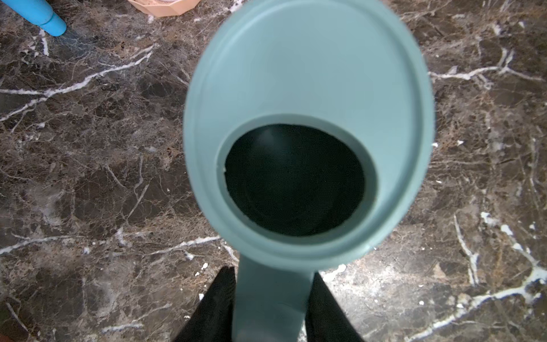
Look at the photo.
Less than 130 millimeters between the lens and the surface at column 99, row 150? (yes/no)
no

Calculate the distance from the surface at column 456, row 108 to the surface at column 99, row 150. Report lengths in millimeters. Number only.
436

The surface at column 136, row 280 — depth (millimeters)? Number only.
220

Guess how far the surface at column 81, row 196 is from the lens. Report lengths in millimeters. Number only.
233

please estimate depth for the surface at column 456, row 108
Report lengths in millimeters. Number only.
227

